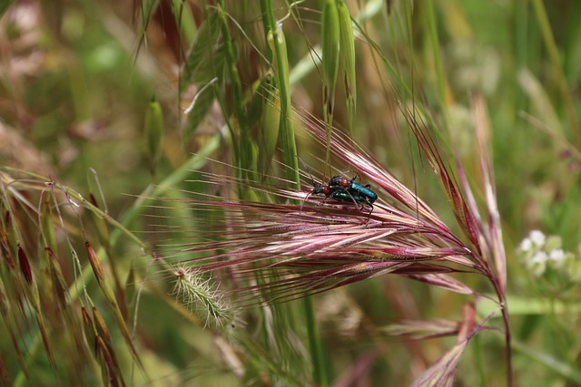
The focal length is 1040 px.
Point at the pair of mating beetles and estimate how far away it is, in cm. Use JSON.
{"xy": [346, 191], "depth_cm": 16.6}
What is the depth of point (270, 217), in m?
0.162
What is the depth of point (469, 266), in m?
0.172
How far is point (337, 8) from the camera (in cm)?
16.0
